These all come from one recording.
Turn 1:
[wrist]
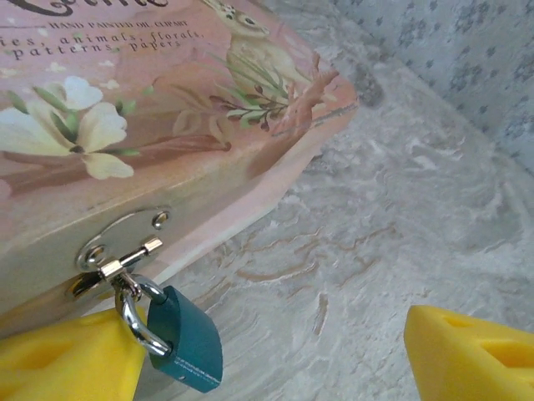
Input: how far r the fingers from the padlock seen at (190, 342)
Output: The fingertips are 0.9 in from the padlock seen at (190, 342).
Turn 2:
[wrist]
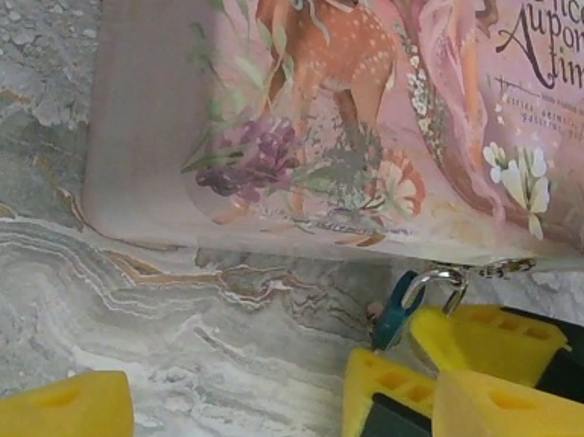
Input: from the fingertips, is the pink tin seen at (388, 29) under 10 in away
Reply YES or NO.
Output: YES
